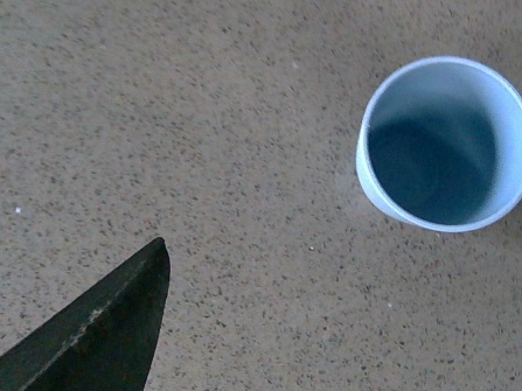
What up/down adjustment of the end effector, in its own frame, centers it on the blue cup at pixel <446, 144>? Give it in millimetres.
You'd move 69 mm down.
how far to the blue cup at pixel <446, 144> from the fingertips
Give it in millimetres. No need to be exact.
Estimated at 206 mm.
